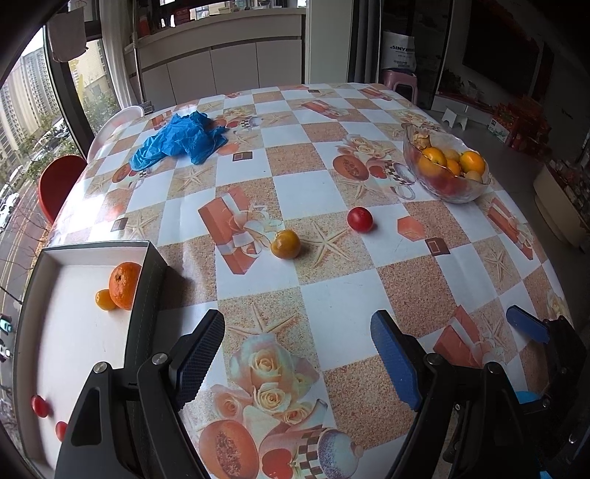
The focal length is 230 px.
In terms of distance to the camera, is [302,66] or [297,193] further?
[302,66]

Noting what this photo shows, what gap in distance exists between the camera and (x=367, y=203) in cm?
22.2

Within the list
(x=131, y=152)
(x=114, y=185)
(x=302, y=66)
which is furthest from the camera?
(x=302, y=66)

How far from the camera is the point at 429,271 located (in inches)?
6.99

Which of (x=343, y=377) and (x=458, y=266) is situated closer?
(x=343, y=377)

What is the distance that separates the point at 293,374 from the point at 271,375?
0.57 inches

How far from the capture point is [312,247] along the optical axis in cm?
19.2

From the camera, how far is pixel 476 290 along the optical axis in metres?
0.166

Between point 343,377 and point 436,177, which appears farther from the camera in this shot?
point 436,177

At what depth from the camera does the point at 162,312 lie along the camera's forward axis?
15.8cm

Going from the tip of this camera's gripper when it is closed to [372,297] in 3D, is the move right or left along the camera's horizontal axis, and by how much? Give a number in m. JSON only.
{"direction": "right", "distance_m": 0.058}

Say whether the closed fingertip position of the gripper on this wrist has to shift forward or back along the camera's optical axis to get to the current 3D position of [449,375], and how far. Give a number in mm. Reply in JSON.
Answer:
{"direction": "back", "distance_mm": 71}

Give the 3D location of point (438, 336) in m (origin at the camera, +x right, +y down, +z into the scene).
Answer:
(0.112, 0.067, 0.146)

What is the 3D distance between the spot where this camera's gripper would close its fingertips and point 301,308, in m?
0.033

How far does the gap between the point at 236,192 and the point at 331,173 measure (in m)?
0.108

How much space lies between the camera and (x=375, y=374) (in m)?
0.134

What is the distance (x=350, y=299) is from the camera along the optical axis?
166 mm

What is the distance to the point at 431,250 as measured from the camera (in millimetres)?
190

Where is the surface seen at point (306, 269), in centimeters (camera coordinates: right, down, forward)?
(0.8, 1.4, 18.0)

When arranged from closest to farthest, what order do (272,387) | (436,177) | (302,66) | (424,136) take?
(272,387), (436,177), (424,136), (302,66)

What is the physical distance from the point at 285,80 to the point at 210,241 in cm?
152.9

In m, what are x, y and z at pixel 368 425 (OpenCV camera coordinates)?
(0.048, 0.116, 0.114)

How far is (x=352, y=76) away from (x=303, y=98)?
1.185 meters

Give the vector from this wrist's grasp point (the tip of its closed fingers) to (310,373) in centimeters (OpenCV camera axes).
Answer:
(0.9, 4.6, 0.6)

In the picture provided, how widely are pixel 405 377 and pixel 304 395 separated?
8.3 cm

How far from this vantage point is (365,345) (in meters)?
0.146

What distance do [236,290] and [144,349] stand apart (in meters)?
0.088
